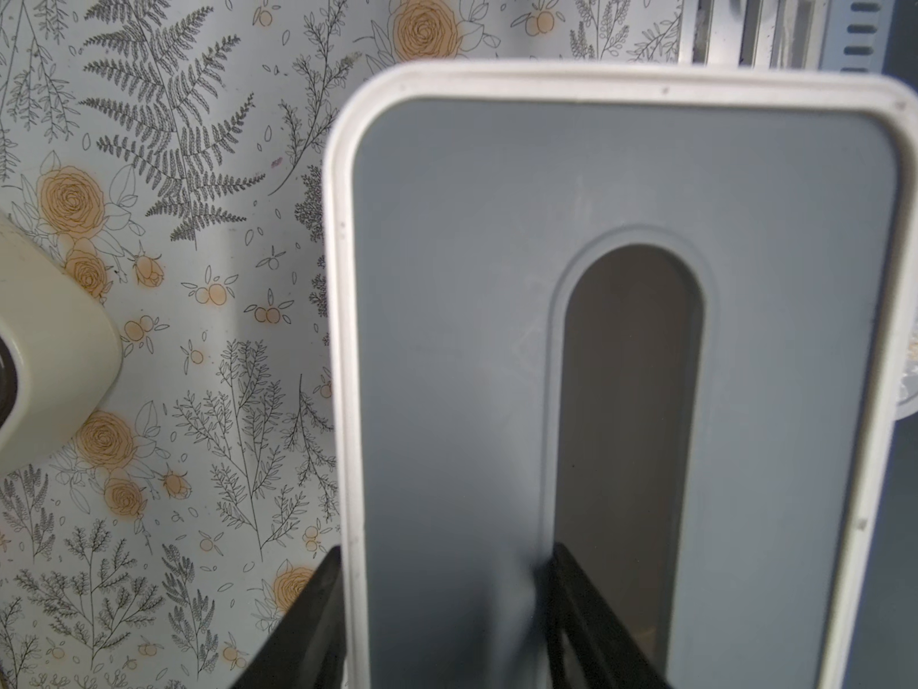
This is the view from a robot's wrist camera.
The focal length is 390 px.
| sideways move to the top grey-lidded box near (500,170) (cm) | 1.0 to the right |
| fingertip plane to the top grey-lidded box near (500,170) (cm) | 1.4 |
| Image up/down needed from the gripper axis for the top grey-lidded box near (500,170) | up |
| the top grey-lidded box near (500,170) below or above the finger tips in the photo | above |
